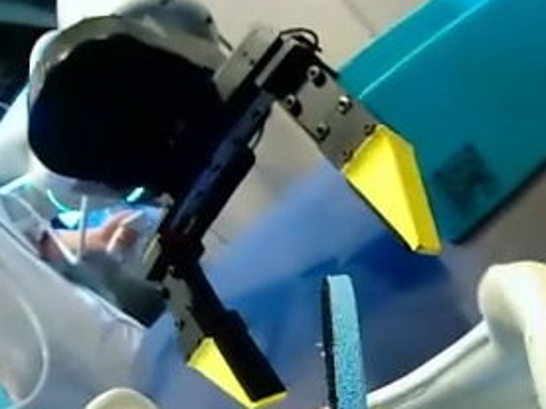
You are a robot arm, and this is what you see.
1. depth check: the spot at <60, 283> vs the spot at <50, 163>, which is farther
the spot at <60, 283>
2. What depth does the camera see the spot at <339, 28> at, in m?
1.970 meters
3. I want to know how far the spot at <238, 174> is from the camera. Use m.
0.200 meters
